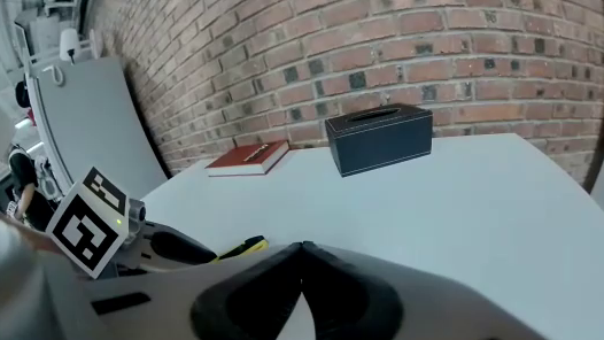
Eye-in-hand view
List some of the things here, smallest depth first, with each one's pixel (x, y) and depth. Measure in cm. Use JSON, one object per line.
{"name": "black tissue box", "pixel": [364, 140], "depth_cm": 30.6}
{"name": "red book", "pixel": [257, 159], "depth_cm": 46.4}

